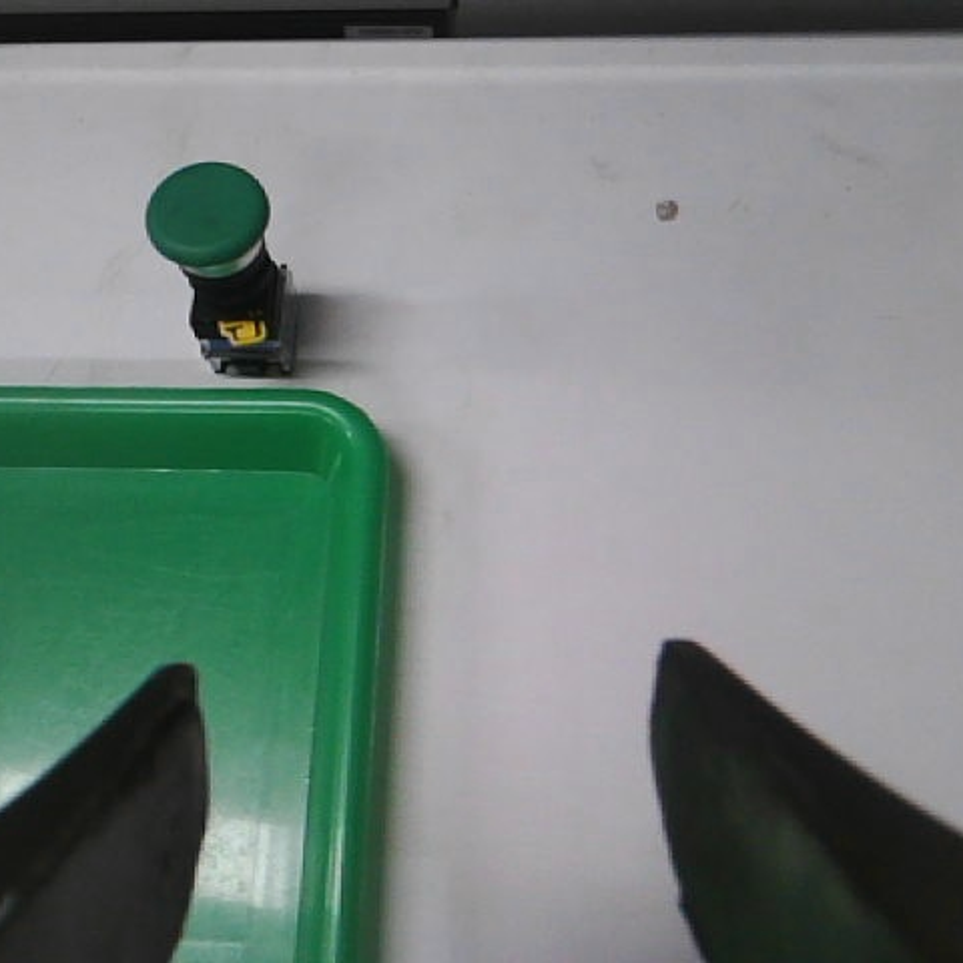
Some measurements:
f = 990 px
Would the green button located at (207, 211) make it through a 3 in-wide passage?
yes
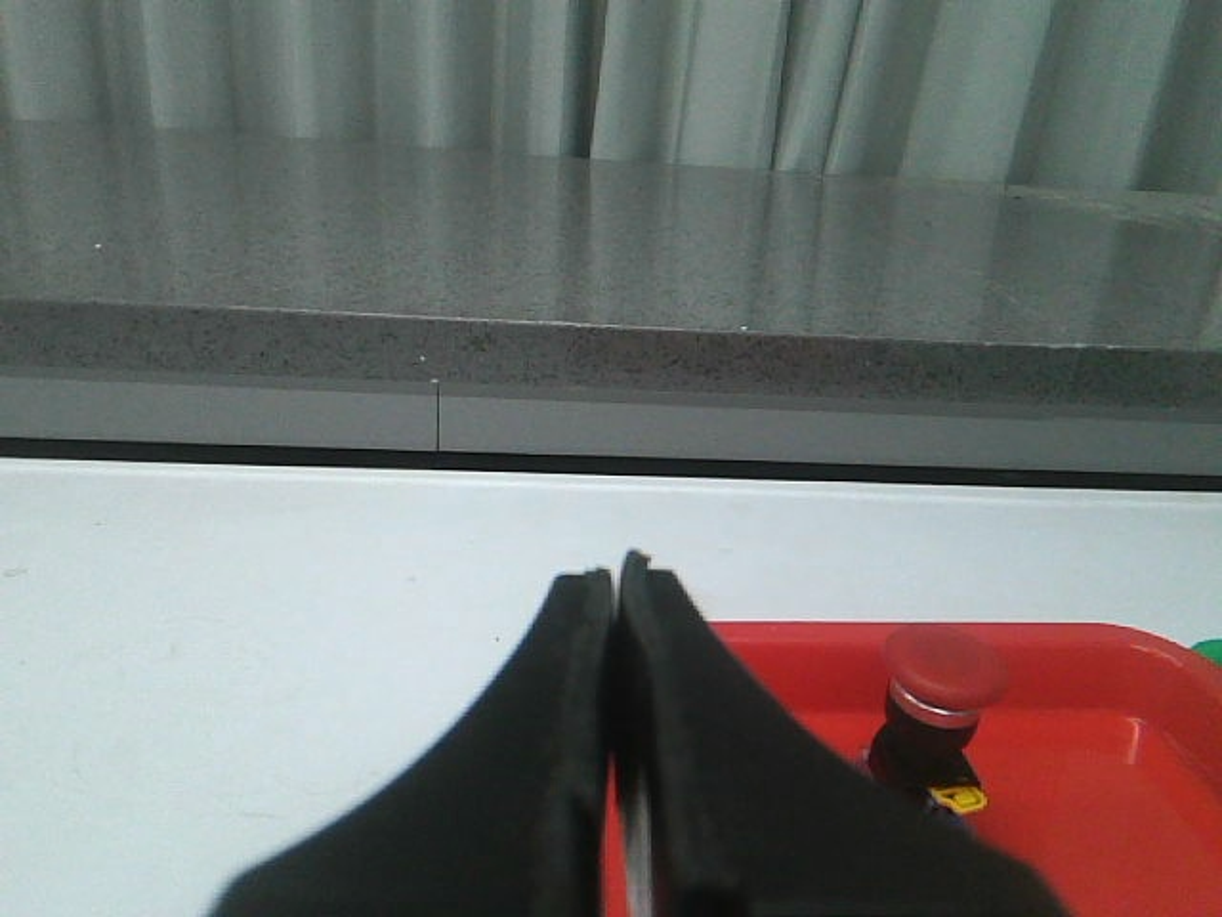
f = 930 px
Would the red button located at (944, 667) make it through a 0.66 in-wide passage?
no
